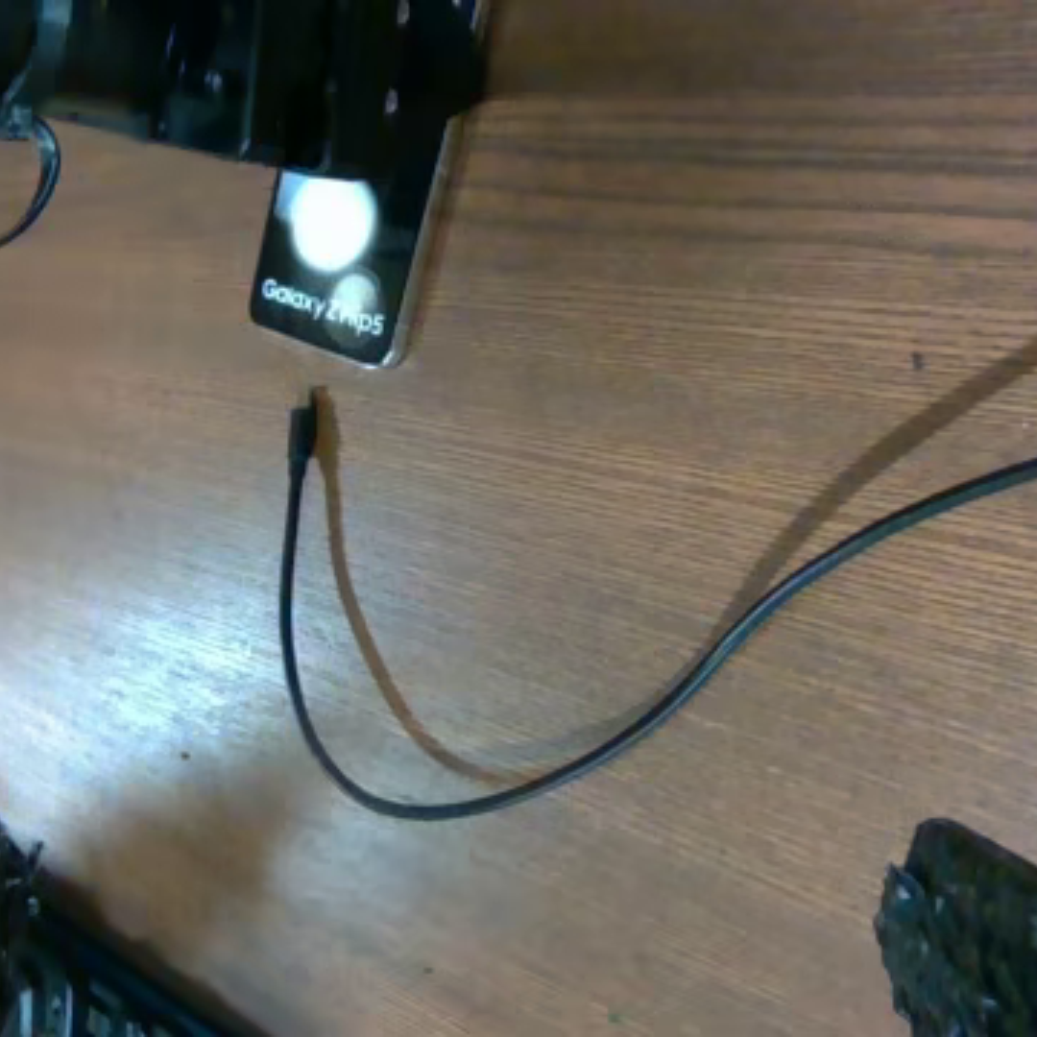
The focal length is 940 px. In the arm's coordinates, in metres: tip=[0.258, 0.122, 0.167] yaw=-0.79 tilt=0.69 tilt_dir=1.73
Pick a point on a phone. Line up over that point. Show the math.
Phone: at (349, 226)
Spot straight below the gripper: (844, 627)
Gap right in the picture ≈ -0.162 m
Gap up in the picture ≈ 0.122 m
Picture right, in the arm's axes = (cos(yaw), sin(yaw)) = (cos(-0.79), sin(-0.79)) = (0.704, -0.710)
Picture up, in the arm's axes = (-sin(yaw), cos(yaw)) = (0.710, 0.704)
Move = gap right × picture right + gap up × picture up = -0.162 × (0.704, -0.710) + 0.122 × (0.710, 0.704) = (-0.027, 0.201) m
Target = tip + move = (0.258, 0.122) + (-0.027, 0.201) = (0.231, 0.323) m
Length of the move = √((-0.027)² + 0.201²) = 0.203 m
Lined up before moving (within 0.02 m)? 0.203 ≥ 0.02, so no
